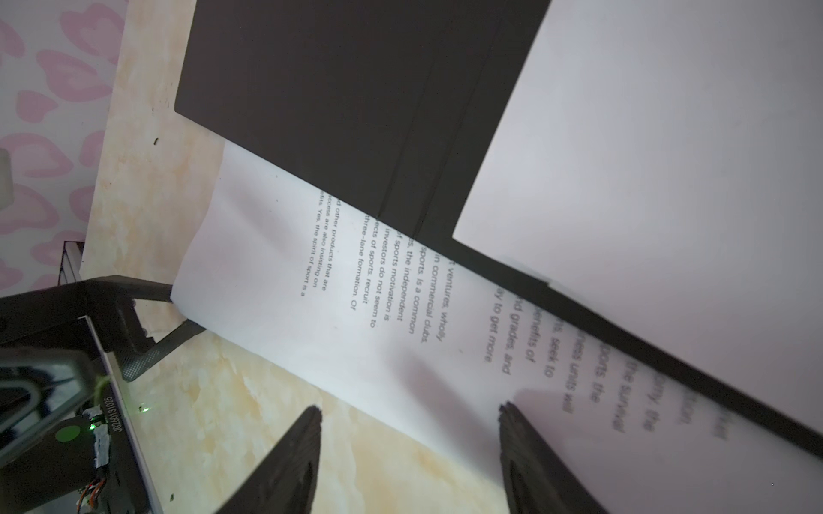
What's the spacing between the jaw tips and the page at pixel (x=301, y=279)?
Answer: It measures 8.5 centimetres.
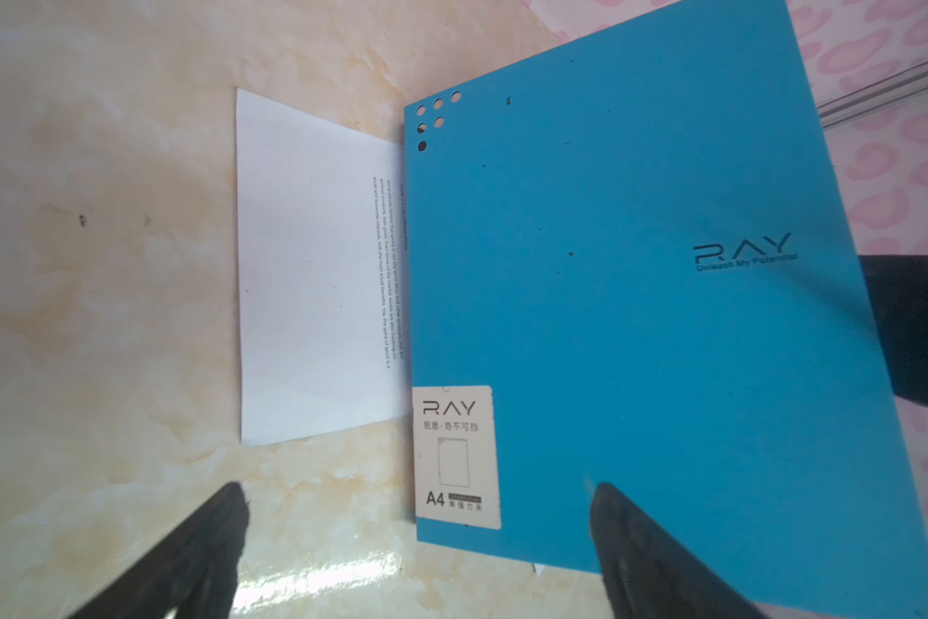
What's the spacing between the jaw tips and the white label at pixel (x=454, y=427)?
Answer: It measures 15.4 centimetres.
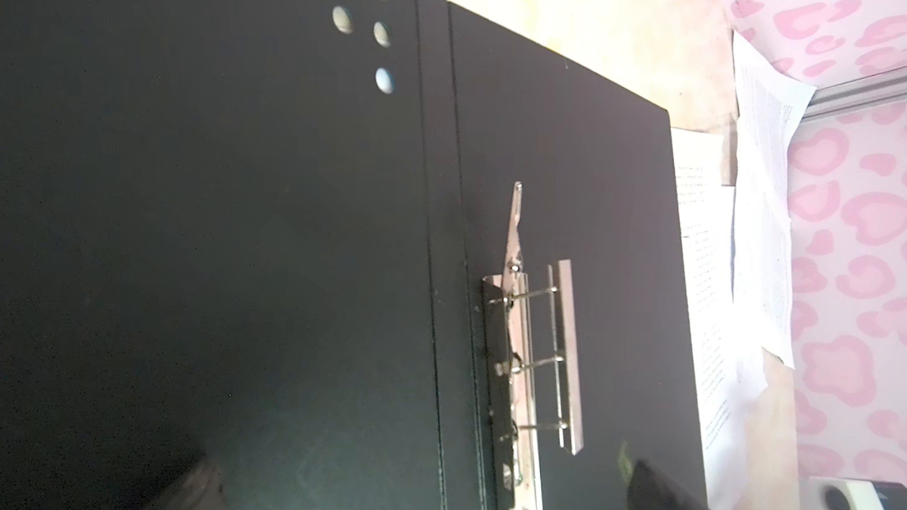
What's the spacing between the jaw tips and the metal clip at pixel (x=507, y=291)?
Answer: It measures 8.2 centimetres.
